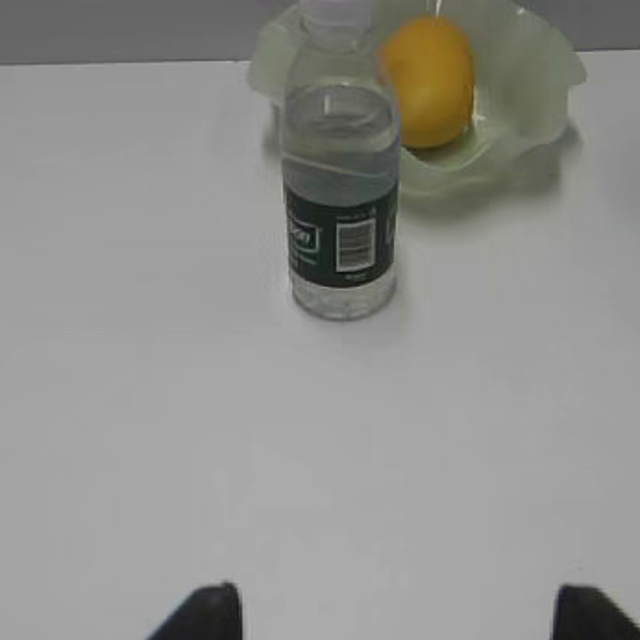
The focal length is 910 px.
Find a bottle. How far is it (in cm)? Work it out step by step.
Location: (339, 124)
Edge pixels: (283, 158), (398, 158)
Size in pixels = 398 − 283 = 115 px
Physical size ≈ 5.5 cm
Depth = focal length × physical size ÷ size in pixels = 910 × 5.5 ÷ 115 = 43.5 cm
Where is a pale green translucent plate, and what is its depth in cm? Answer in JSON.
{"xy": [528, 65], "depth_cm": 61.7}
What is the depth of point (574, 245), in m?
0.543
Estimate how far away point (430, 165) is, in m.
0.545
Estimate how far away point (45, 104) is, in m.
0.638
